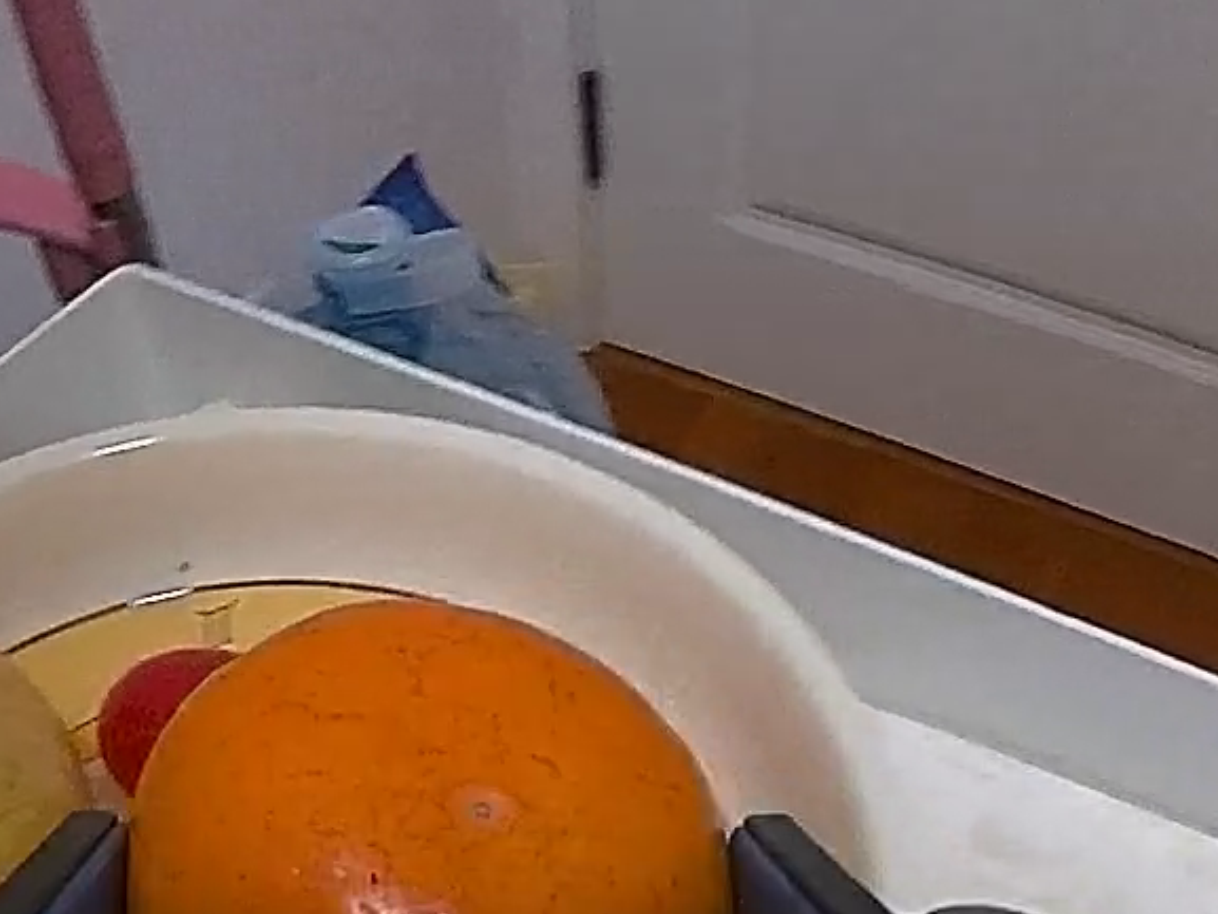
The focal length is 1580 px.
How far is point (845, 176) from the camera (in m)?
1.242
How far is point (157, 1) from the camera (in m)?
0.961
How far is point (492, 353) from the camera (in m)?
0.907
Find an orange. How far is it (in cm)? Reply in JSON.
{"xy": [425, 872], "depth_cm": 11.8}
